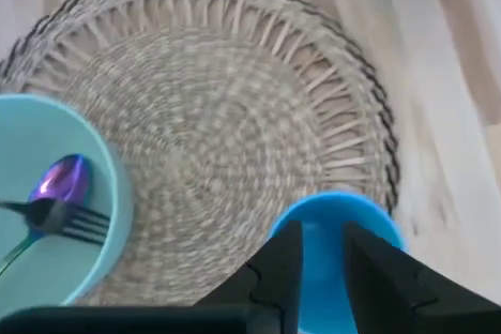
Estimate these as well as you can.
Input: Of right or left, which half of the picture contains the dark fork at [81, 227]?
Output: Left
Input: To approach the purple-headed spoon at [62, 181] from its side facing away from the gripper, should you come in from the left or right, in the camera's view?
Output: Left
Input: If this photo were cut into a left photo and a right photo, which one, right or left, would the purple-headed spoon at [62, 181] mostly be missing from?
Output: Right
